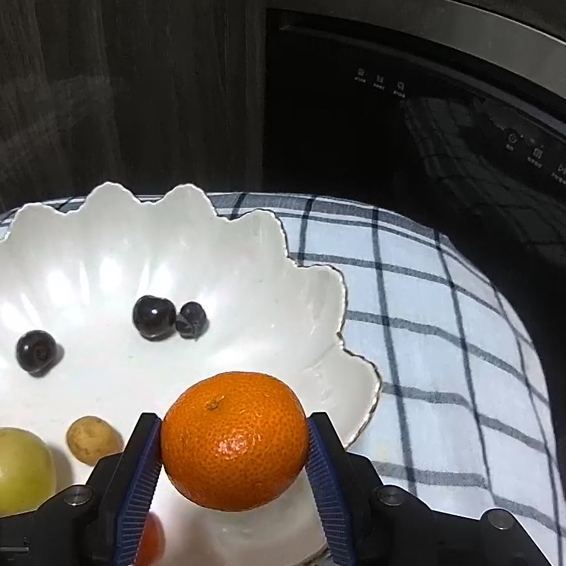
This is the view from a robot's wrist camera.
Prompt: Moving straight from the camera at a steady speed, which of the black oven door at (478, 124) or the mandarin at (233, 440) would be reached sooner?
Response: The mandarin.

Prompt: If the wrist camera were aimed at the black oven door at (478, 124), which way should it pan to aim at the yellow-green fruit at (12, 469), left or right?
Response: Left.

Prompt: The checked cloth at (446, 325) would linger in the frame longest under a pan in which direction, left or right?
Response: Right.

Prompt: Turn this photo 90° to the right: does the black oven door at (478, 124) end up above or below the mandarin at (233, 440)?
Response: Below.

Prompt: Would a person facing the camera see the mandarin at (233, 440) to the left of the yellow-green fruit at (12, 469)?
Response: Yes.

